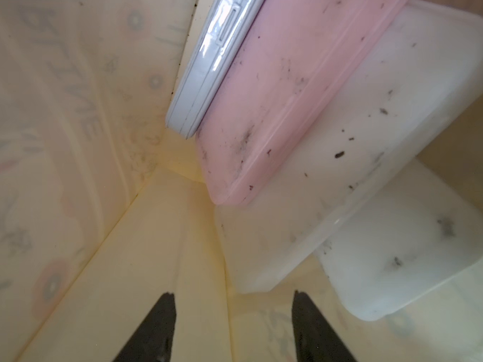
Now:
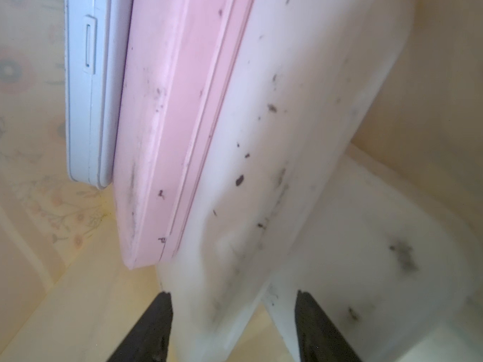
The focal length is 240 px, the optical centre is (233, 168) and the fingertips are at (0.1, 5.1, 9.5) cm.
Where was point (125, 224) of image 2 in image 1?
[224, 169]
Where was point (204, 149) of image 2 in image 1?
[308, 127]
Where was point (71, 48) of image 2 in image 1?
[212, 23]
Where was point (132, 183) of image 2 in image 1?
[246, 139]
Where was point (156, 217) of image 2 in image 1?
[257, 168]
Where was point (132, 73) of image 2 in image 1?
[257, 56]
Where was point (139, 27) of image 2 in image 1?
[276, 25]
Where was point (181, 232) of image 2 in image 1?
[264, 185]
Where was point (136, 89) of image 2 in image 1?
[263, 70]
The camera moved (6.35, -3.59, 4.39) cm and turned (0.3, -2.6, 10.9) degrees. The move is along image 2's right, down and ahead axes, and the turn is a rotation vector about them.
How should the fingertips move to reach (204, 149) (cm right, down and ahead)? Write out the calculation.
Match in image 1: (308, 127)
Lens distortion: small
With the camera's turn undone = (308, 127) rotated by (-0.3, 2.6, -10.9) degrees = (311, 113)
Shift in x = 311 - 204 = 107 px
Pixels from centre = 311 - 233 = 78 px
Depth = (focal length * move right - pixels from centre * move ahead) / shift = (240 * 6.35 - 78 * 4.39) / 107 = (1524 - 342.42) / 107 = 1181.58 / 107 = 11.0 cm
Right of the camera = (x - centre x) * depth / focal length = (204 - 233) * 11.0 / 240 = -1.3 cm
Down from the camera = (y - centre y) * depth / focal length = (149 - 168) * 11.0 / 240 = -0.9 cm
From the fingertips = (right, down, depth) - fingertips = (-1.3, -0.9, 11.0) - (0.1, 5.1, 9.5) = (-1.4, -6.0, 1.5) cm
Is that point where the fingertips would close? no
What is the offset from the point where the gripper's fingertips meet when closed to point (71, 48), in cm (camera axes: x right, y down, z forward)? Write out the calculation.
Match in image 1: (212, 23)
Lens distortion: small
With the camera's turn undone = (212, 23) rotated by (-0.3, 2.6, -10.9) degrees = (196, 31)
Shift in x = 196 - 71 = 125 px
Pixels from centre = 196 - 233 = -37 px
Depth = (focal length * move right - pixels from centre * move ahead) / shift = (240 * 6.35 - (-37) * 4.39) / 125 = (1524 - (-162.43)) / 125 = 1686.43 / 125 = 13.5 cm
Right of the camera ~ -9.2 cm
Down from the camera ~ -6.3 cm
From the fingertips = (right, down, depth) - fingertips = (-9.2, -6.3, 13.5) - (0.1, 5.1, 9.5) = (-9.3, -11.4, 4.0) cm
Is that point where the fingertips would close? no
